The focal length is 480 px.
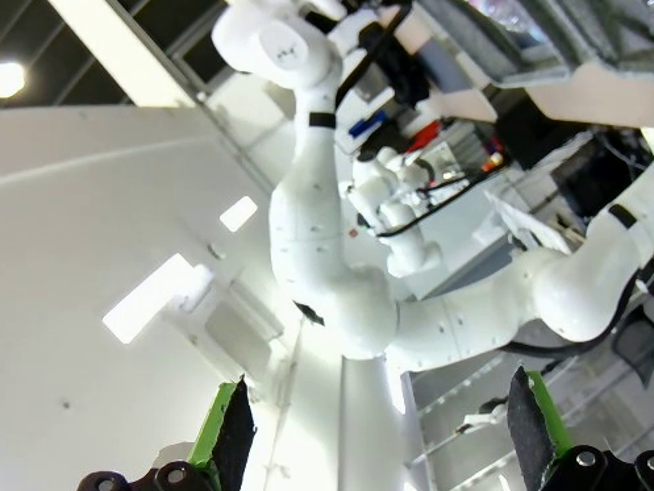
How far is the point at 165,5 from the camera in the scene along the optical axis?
5423mm

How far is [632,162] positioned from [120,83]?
218.80 inches

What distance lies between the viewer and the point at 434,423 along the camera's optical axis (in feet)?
13.058

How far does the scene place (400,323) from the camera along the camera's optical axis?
2.298 ft

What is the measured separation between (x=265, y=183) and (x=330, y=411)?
3.187 meters

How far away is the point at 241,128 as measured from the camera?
5724 mm

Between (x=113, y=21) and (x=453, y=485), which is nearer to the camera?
(x=453, y=485)

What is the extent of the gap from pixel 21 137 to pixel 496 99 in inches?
96.72

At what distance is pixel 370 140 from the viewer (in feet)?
18.420

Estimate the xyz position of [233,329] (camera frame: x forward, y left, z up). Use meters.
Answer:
(2.980, 0.591, -0.528)

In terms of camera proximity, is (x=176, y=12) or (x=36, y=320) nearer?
(x=36, y=320)

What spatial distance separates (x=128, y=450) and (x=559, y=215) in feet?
8.917

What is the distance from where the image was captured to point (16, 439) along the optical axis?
1288 mm

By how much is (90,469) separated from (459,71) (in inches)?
77.95

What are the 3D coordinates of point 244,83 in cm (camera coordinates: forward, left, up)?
(562.9, 101.6, 197.7)

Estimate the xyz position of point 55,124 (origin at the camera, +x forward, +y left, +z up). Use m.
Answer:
(2.720, 1.751, 0.791)

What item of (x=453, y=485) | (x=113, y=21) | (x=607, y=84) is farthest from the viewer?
(x=113, y=21)

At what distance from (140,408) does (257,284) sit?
1909mm

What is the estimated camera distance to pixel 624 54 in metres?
0.365

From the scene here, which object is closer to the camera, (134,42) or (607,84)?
(607,84)

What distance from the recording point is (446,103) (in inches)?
83.47

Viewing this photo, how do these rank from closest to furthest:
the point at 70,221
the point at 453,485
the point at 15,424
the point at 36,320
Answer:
the point at 15,424 < the point at 36,320 < the point at 70,221 < the point at 453,485

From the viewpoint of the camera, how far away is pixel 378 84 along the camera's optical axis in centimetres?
548.1
